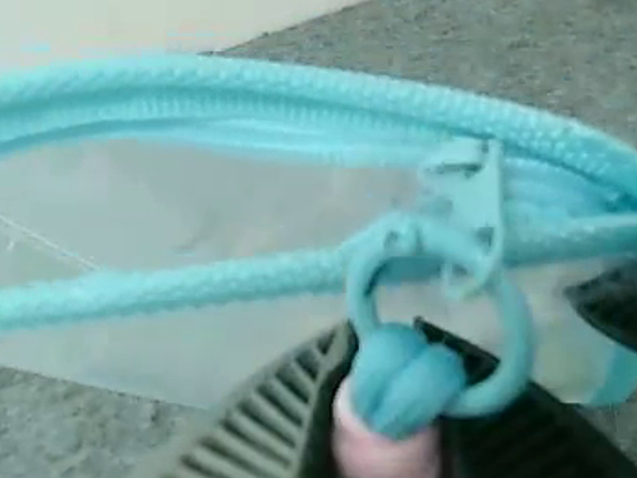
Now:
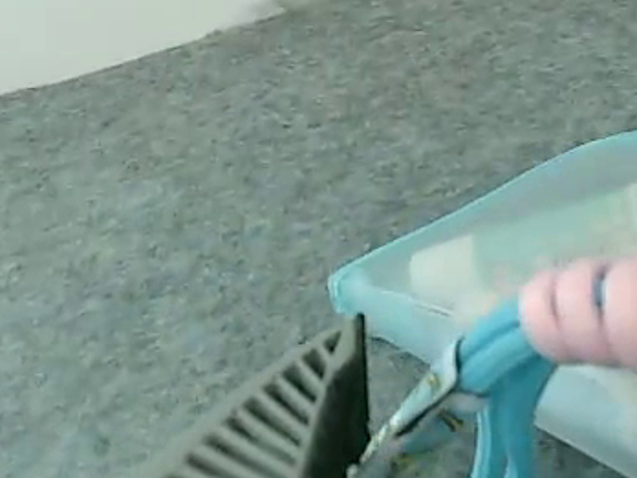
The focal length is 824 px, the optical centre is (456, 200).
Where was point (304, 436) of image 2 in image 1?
on the gripper
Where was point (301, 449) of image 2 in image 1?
on the gripper
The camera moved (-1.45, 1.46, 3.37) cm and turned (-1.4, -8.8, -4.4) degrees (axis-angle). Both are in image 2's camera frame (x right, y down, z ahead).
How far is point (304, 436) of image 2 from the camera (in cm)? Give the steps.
In image 1: it moves with the camera, so can't triangulate
Depth ~ 9.7 cm
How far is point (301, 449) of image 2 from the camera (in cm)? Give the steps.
In image 1: it moves with the camera, so can't triangulate
Depth ~ 9.5 cm
